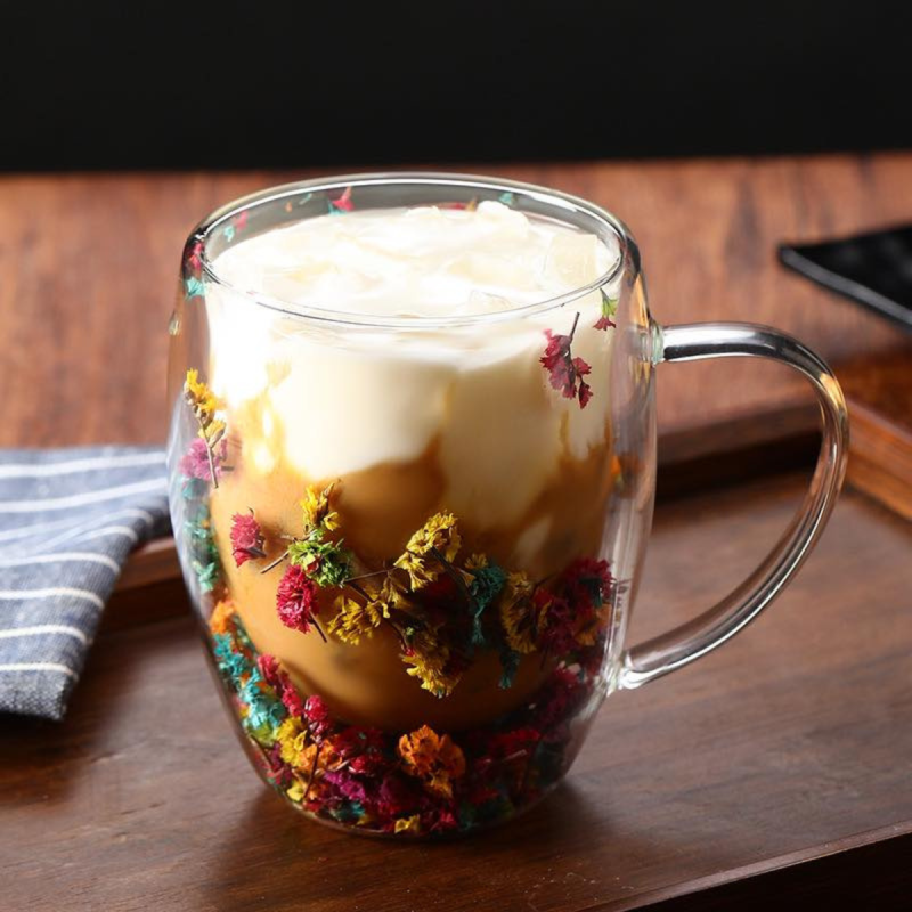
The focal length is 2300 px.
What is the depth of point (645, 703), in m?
0.47
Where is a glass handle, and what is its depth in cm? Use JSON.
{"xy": [799, 528], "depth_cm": 43.6}
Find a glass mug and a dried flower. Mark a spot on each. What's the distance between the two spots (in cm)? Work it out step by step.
Glass mug: at (433, 516), depth ≈ 39.7 cm
Dried flower: at (205, 417), depth ≈ 41.6 cm
Offset across the image ≈ 4.5 cm
Depth offset = 41.6 - 39.7 = 1.9 cm
Straight-line distance = √(offset across the image² + depth offset²) = √(4.5² + 1.9²) = 4.9 cm
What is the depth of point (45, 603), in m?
0.49
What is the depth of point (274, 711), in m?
0.43
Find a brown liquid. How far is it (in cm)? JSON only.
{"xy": [382, 539], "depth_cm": 40.0}
